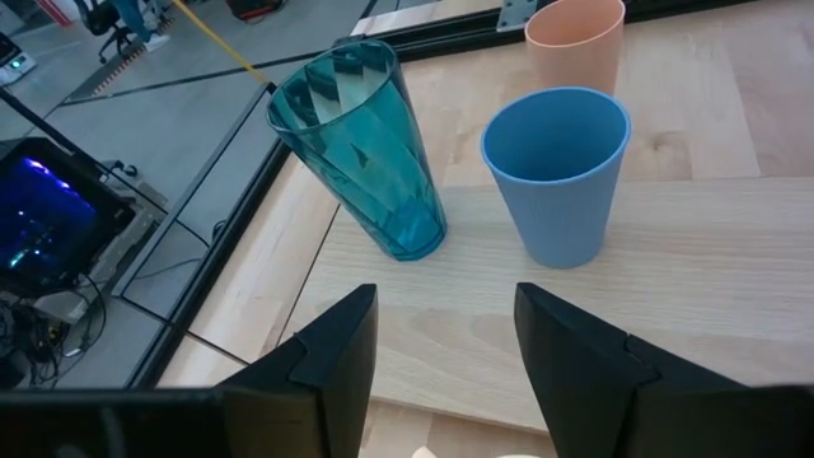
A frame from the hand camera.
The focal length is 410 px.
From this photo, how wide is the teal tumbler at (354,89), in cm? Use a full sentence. For the teal tumbler at (354,89), the width is 7.4 centimetres.
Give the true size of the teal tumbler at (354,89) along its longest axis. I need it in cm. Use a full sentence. Tip to tip, the teal tumbler at (354,89) measures about 14.7 centimetres.
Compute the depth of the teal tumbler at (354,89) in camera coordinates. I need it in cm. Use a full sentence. The scene depth at the teal tumbler at (354,89) is 29.1 centimetres.
